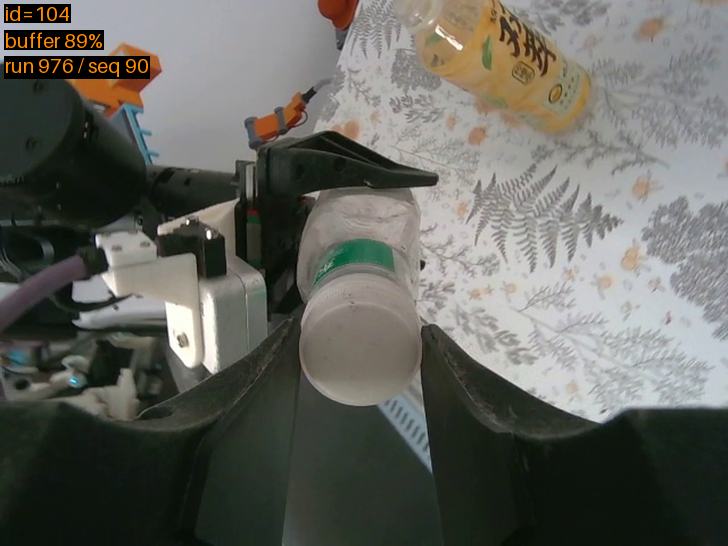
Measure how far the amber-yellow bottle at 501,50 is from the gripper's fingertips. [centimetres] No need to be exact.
25 centimetres.

